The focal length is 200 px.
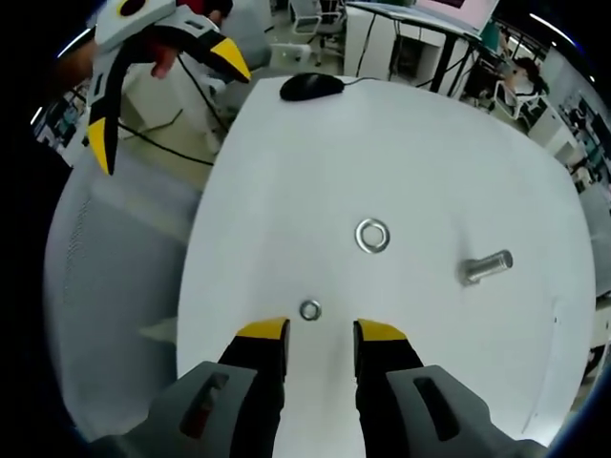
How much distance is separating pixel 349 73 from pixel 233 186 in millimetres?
1821

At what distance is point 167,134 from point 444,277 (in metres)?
2.151

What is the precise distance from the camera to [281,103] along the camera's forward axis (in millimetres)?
274

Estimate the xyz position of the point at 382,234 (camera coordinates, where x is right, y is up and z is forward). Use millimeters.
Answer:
(68, -1, 190)

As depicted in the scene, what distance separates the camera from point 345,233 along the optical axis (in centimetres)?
19.2

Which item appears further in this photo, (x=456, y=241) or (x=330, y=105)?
(x=330, y=105)

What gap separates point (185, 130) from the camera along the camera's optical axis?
52.49 inches

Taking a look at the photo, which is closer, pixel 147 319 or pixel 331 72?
pixel 147 319

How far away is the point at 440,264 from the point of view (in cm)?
17.6

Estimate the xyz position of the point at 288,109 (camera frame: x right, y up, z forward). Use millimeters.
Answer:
(-36, 189, 267)

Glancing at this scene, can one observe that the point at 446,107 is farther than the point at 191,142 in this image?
No

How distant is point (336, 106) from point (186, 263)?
0.296 meters

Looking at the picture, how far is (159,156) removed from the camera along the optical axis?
123.9 cm

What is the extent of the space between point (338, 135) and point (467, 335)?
0.285 meters

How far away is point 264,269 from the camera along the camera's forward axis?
0.183 metres

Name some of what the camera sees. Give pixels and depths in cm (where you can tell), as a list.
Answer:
- white table [410, 143]: 23.4 cm
- upright bolt [487, 266]
- small washer [310, 309]: 16.9 cm
- dark mouse [312, 86]: 25.9 cm
- large washer [372, 236]: 19.0 cm

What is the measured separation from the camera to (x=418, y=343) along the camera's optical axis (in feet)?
0.494

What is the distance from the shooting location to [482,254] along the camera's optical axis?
17.6 cm
